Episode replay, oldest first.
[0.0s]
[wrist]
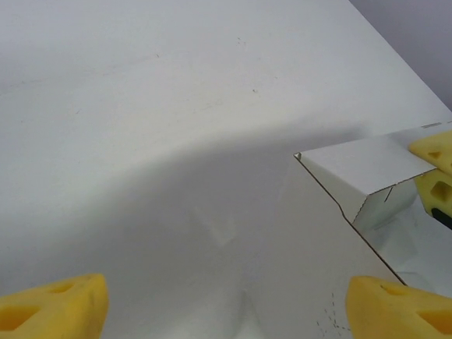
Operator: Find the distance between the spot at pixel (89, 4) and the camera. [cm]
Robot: around 26 cm
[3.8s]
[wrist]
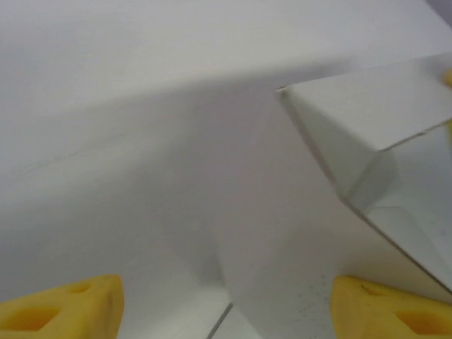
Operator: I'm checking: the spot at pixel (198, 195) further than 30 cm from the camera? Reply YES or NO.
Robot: NO
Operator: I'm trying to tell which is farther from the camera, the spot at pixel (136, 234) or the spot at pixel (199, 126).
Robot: the spot at pixel (199, 126)
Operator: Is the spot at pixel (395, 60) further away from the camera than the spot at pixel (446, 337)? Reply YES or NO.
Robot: YES
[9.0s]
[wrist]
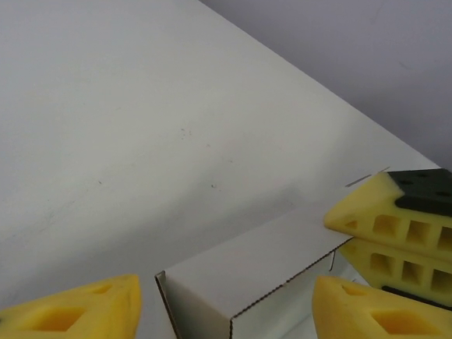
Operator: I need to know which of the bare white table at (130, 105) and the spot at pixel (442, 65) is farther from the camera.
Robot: the spot at pixel (442, 65)
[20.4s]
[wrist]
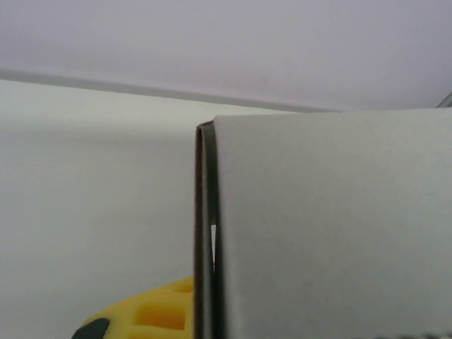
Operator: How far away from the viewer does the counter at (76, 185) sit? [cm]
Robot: around 32 cm
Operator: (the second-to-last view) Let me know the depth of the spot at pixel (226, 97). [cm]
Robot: around 39 cm
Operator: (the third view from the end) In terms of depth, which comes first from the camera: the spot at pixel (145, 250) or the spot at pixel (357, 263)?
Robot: the spot at pixel (357, 263)
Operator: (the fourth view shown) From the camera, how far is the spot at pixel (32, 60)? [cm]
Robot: around 42 cm
